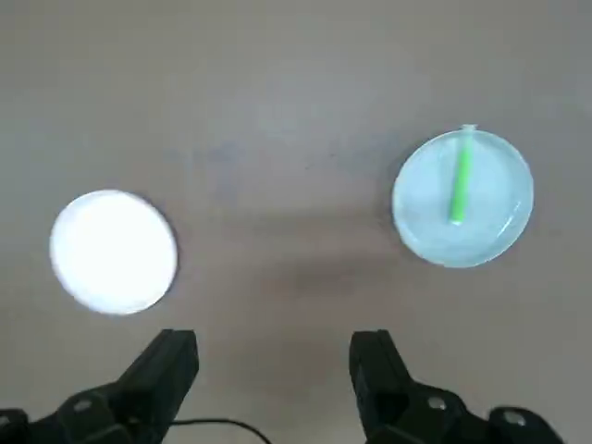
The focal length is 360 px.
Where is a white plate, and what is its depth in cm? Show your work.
Position in the image: (113, 251)
Opposite edges: (49, 252), (178, 252)
Span in the image = 178 − 49 = 129 px
Actual span ≈ 19.7 cm
Distance = focal length × actual span / span in the image = 360 × 19.7 / 129 = 55.0 cm
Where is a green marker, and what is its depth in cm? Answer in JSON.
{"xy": [459, 185], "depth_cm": 47.8}
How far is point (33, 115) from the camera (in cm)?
50.4
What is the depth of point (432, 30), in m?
0.460
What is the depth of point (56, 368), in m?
0.570
